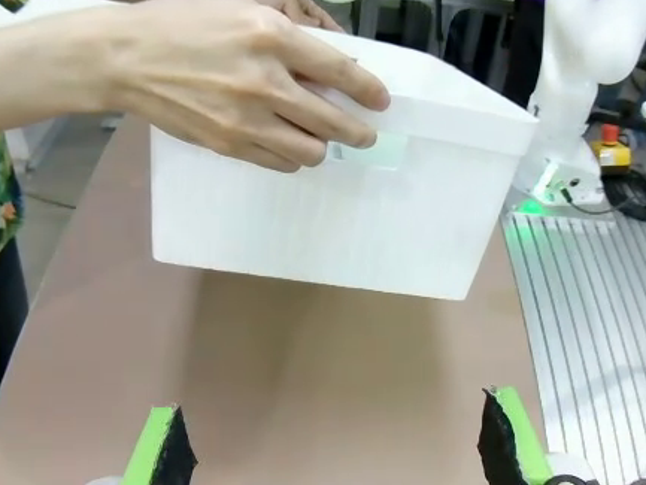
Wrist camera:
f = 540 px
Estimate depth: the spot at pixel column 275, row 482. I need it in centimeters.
Approximately 48.7 centimeters.
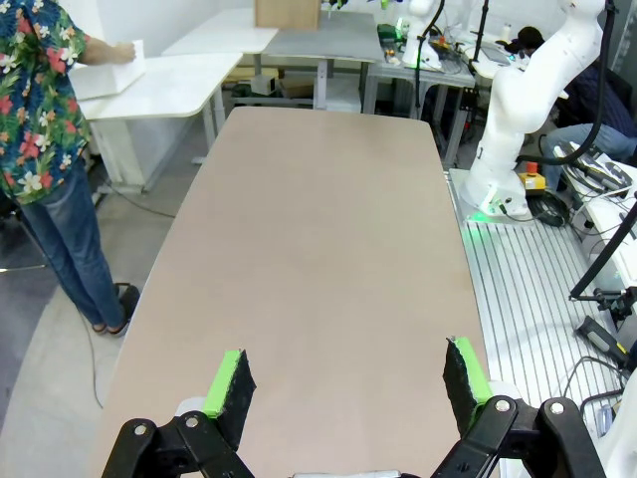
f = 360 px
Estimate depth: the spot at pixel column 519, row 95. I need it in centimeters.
Approximately 70.5 centimeters.
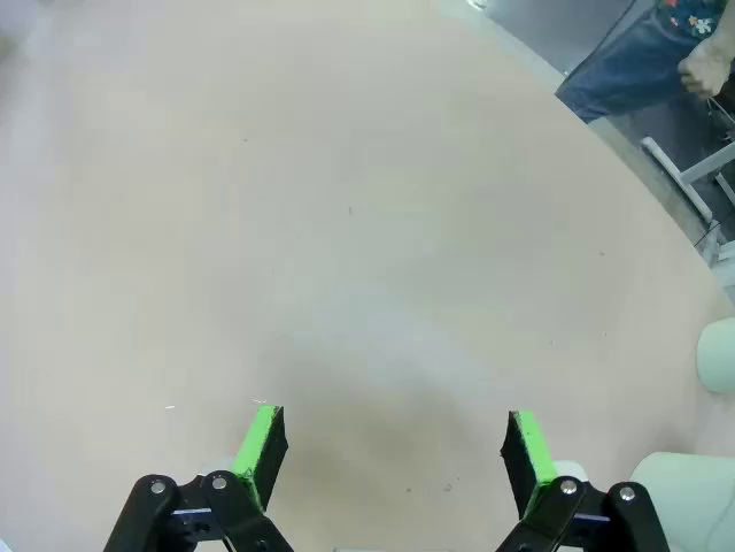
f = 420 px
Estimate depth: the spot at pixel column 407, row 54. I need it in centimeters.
Approximately 30.4 centimeters.
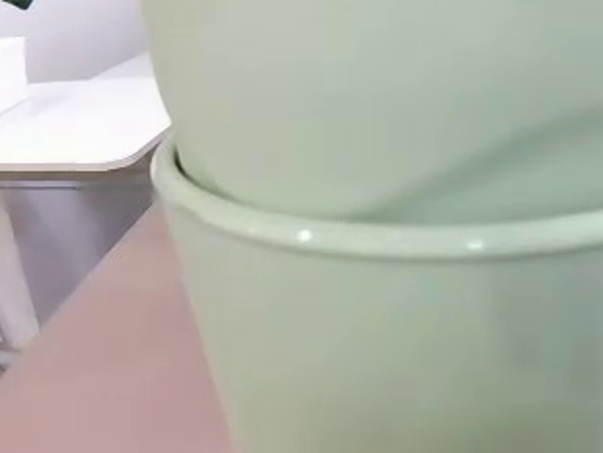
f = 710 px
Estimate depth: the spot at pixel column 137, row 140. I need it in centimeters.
Approximately 120.2 centimeters.
